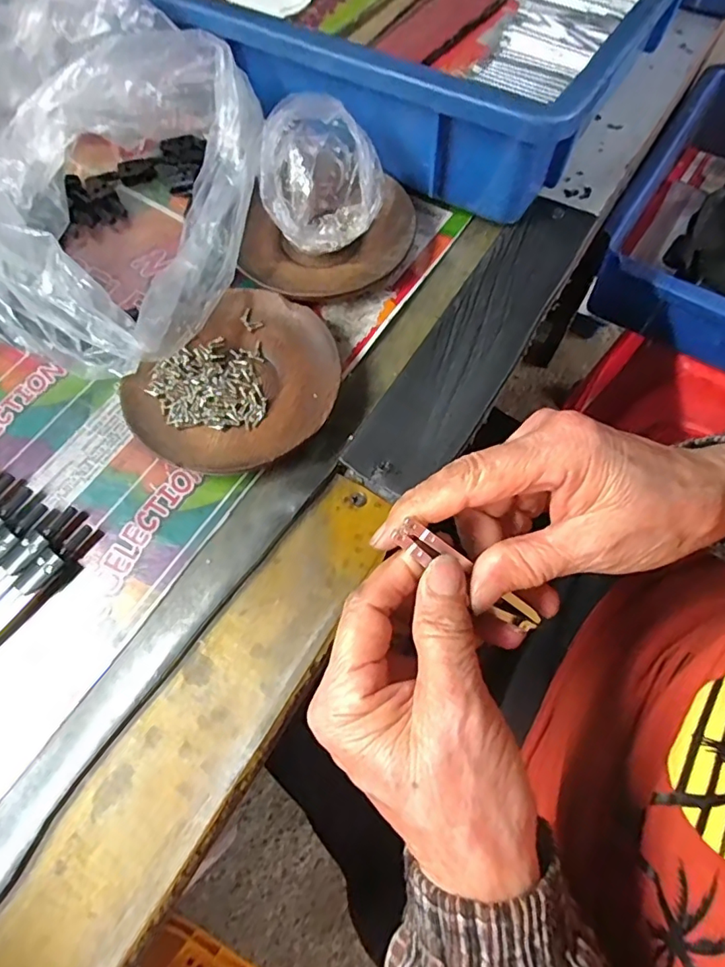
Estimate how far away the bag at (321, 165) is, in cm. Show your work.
Edge pixels: (320, 93), (320, 255)
True size ≈ 9.6 cm
Size in the image = 255 − 93 = 162 px
Focal length ≈ 520 px
Distance from the camera = focal length × true size / size in the image = 520 × 9.6 / 162 = 30.8 cm
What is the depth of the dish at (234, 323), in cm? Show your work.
Edge pixels: (159, 457), (321, 319)
True size ≈ 11.6 cm
Size in the image = √((321 − 159)² + (457 − 319)²) = 213 px
Distance from the camera = focal length × true size / size in the image = 520 × 11.6 / 213 = 28.3 cm
